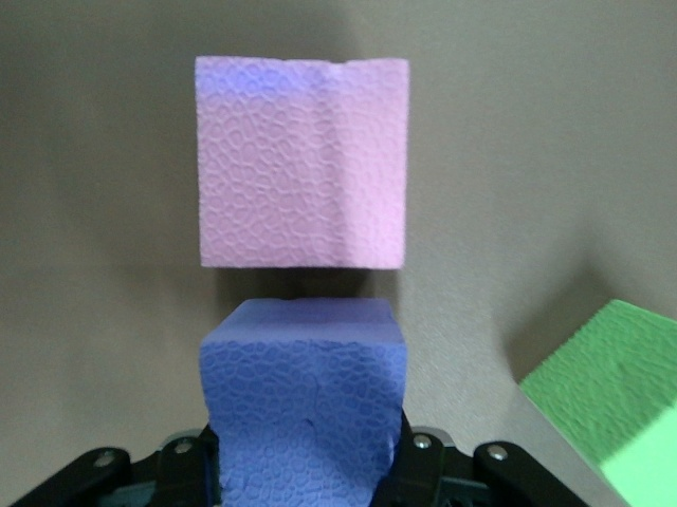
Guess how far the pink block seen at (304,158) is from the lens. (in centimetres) 11.7 cm or so.
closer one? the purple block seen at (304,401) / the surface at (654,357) The purple block seen at (304,401).
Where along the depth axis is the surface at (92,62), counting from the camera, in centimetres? Depth: 17.2 cm.
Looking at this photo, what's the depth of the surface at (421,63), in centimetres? 17.3 cm or so.
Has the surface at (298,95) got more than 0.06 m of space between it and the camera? Yes
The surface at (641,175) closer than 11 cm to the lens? No
